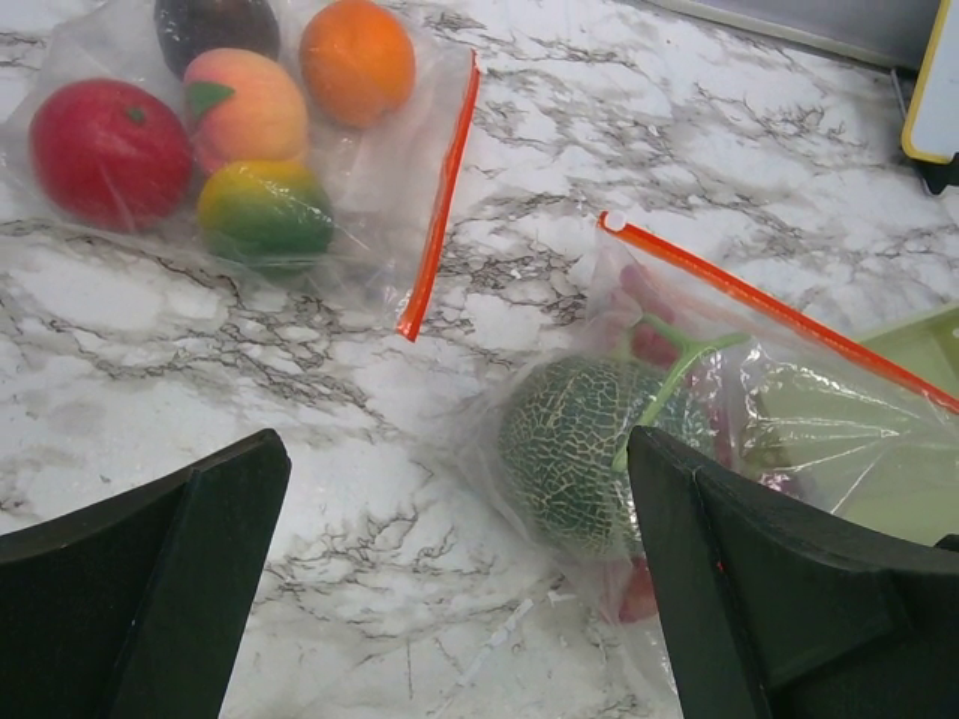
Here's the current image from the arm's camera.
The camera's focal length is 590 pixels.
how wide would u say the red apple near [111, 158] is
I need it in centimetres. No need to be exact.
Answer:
approx. 8 cm
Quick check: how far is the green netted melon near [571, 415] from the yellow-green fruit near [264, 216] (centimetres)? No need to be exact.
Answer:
approx. 19 cm
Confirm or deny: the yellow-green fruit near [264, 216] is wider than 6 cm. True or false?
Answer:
true
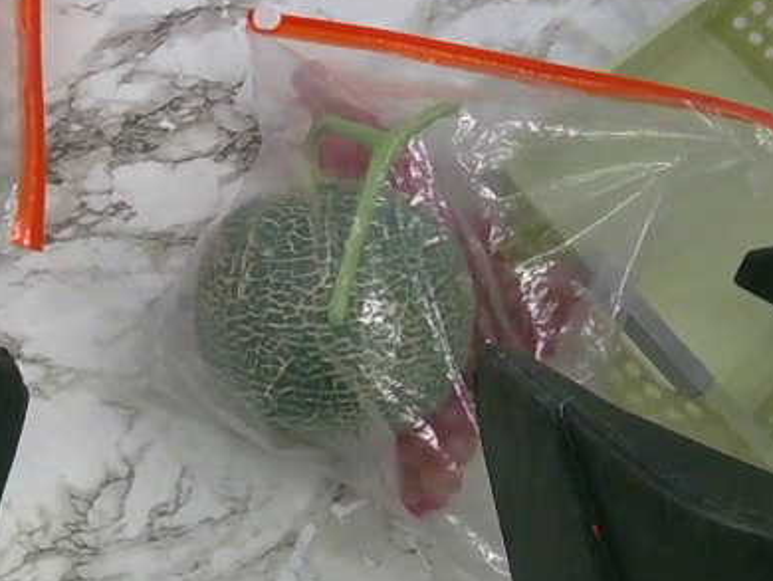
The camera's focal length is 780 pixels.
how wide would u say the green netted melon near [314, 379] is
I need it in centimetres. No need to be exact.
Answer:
approx. 11 cm
